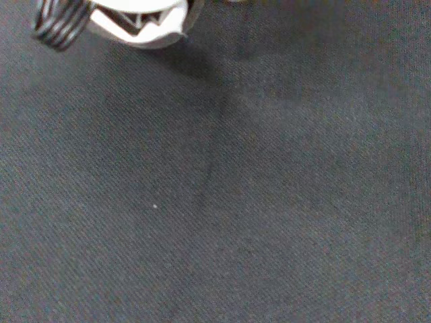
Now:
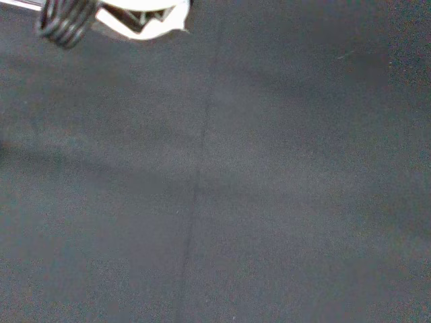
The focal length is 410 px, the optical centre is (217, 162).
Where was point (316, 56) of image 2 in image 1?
out of view
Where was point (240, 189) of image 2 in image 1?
[332, 149]
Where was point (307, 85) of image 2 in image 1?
out of view
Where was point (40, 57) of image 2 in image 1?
out of view
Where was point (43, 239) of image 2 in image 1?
out of view
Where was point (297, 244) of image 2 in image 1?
out of view
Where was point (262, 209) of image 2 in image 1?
[398, 205]
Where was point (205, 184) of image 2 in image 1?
[238, 133]
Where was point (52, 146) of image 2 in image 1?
out of view
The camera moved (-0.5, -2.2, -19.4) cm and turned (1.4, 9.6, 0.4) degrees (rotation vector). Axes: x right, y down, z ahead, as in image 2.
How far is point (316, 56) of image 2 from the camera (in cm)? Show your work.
Match in image 1: out of view, so can't triangulate
Estimated depth ≈ 39.8 cm
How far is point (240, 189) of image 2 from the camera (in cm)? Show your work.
Match in image 1: (332, 149)
Lens distortion: small
Without the rotation = (332, 149) rotated by (-1.4, -9.6, -0.4) degrees = (260, 159)
Disparity in y = 159 - 189 = -30 px
Pixels from centre = 159 - 162 = -3 px
Depth = (focal length * move down - pixels from centre * move ahead) / disparity = (410 * (-2.2) - (-3) * (-19.4)) / (-30) = (-902 - 58.2) / (-30) = -960.2 / (-30) = 32.0 cm
